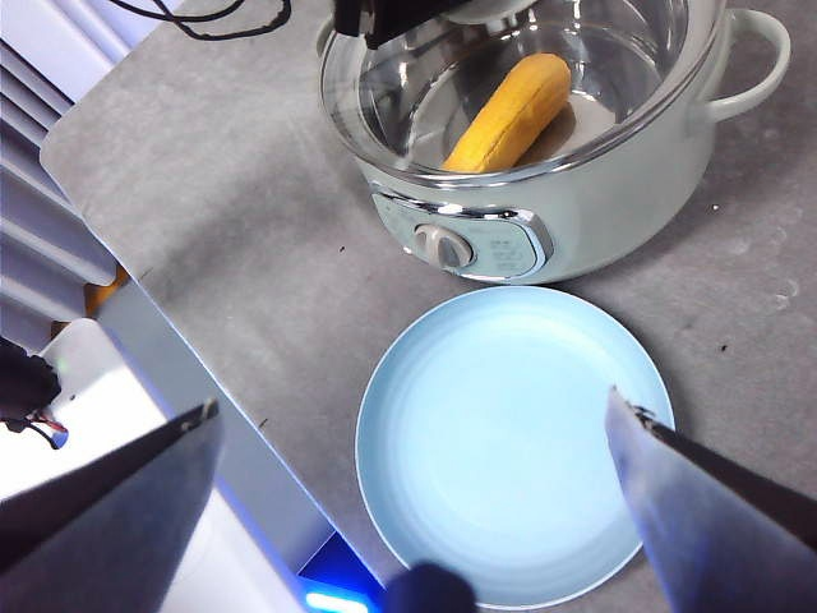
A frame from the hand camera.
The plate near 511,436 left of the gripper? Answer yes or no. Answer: no
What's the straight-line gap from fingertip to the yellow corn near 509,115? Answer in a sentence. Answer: It measures 0.298 m.
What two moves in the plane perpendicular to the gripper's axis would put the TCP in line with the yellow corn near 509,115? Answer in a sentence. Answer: Move the gripper 0.061 m right and 0.051 m up.
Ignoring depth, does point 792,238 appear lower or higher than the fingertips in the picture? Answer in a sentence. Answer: Point 792,238 is higher in the picture.
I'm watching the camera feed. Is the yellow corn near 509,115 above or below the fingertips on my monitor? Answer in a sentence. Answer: The yellow corn near 509,115 appears above the fingertips in the picture.
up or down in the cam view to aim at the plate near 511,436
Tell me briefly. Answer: Looks like down.
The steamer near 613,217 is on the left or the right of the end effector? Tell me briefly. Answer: Hmm, right.
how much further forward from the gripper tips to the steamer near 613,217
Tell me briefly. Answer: Something like 0.217 m.
